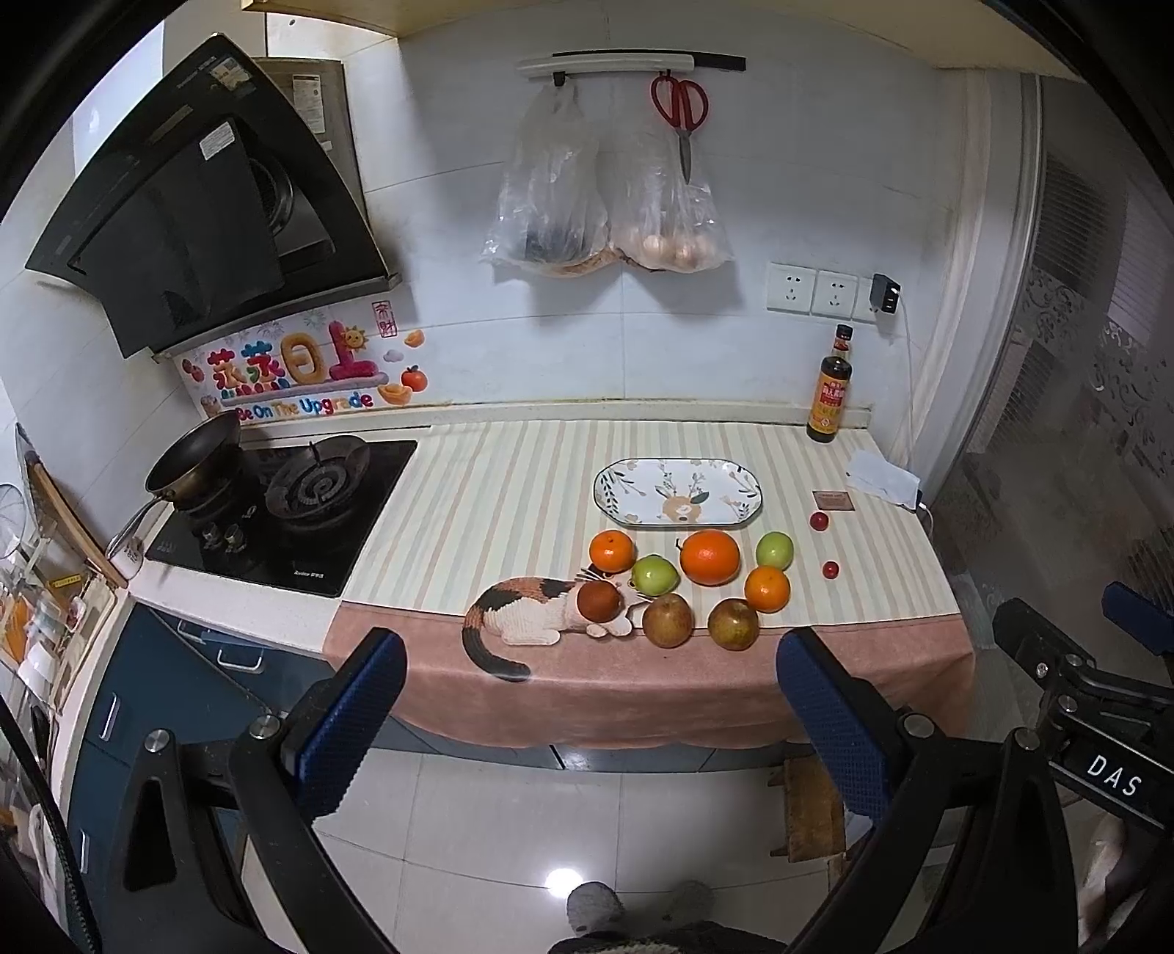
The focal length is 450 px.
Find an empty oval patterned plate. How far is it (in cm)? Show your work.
Position in the image: (679, 494)
Opposite edges: (592, 494), (762, 494)
Span in pixels = 762 - 592 = 170 px
Physical span ≈ 28.2 cm
Distance from the camera = focal length * physical span / span in pixels = 450 * 28.2 / 170 = 74.6 cm
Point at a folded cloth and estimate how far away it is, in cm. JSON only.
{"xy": [880, 475], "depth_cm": 72.3}
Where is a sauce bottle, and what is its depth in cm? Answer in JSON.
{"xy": [829, 393], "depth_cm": 75.7}
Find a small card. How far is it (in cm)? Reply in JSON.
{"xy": [833, 501], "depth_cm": 71.3}
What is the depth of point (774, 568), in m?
0.573
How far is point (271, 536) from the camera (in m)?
0.725
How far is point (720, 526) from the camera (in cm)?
68.7
